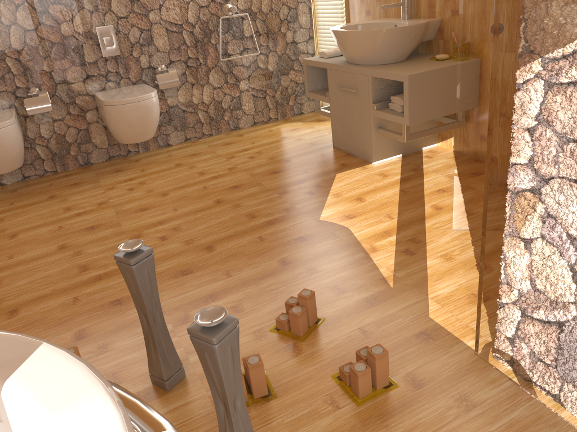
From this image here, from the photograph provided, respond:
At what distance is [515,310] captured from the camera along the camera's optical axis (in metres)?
1.30

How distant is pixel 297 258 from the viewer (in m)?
2.13

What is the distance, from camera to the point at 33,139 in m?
3.47

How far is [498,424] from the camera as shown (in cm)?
126

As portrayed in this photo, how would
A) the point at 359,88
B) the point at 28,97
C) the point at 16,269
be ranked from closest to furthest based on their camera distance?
the point at 16,269
the point at 359,88
the point at 28,97

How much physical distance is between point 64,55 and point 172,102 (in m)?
0.79

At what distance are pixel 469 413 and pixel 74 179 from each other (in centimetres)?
301

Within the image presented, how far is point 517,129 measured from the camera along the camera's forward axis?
3.71ft

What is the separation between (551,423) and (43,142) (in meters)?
3.43

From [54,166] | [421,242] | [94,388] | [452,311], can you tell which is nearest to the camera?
[94,388]

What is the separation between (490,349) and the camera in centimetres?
143

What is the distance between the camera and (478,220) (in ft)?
6.91

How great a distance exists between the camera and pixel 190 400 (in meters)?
1.46

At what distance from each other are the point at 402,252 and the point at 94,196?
1.98 meters

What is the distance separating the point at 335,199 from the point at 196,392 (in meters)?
1.42

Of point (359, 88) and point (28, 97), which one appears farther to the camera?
point (28, 97)

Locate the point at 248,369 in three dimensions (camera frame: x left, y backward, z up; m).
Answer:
(0.11, -1.38, -0.43)

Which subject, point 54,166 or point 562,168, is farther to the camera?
point 54,166

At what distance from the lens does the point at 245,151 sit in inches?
142

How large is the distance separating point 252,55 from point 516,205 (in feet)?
10.4

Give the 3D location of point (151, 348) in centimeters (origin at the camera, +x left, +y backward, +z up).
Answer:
(40, -146, -39)

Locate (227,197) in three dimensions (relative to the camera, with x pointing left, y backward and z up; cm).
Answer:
(35, -284, 10)

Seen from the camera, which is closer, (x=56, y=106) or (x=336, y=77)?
(x=336, y=77)
